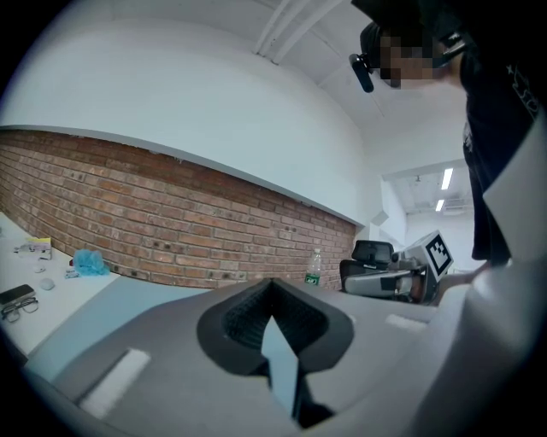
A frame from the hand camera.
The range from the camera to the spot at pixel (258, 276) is 77.5 centimeters.
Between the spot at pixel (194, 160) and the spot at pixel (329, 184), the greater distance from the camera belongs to the spot at pixel (329, 184).
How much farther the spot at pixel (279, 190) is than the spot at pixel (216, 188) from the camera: 12.4 centimeters.
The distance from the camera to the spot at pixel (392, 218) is 230.7 centimeters.
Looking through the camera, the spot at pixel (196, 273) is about 59.2 centimeters away.
